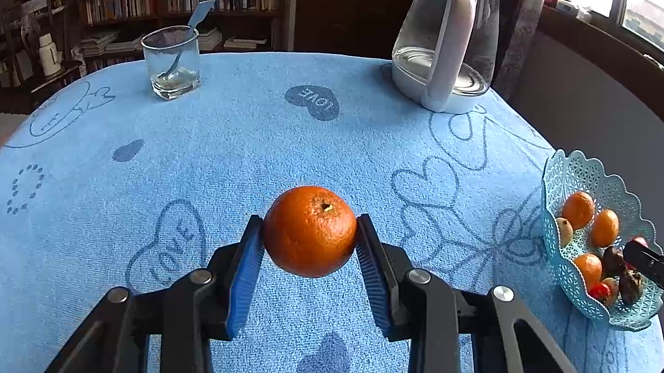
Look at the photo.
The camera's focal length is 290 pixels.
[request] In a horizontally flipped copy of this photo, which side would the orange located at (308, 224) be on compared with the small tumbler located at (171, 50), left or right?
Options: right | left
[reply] left
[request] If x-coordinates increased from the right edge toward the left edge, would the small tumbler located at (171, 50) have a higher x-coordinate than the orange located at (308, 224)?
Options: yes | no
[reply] yes
